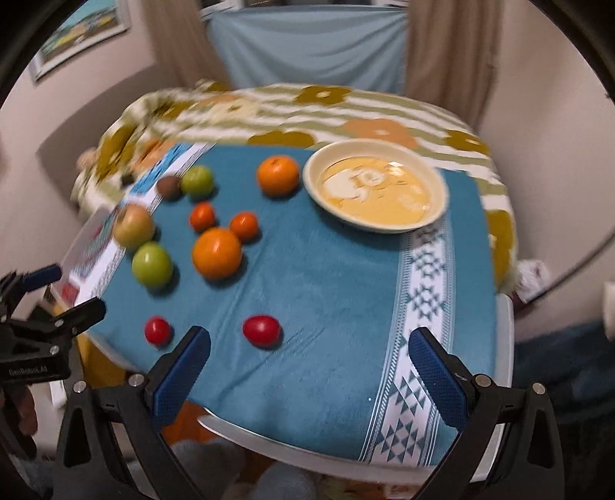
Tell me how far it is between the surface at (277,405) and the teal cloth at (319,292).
0.121 m

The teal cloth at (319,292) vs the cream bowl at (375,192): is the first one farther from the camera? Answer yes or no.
no

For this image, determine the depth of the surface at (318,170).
0.326 m

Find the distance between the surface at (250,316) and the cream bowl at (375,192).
0.231 m

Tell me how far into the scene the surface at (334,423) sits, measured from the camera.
0.174 m

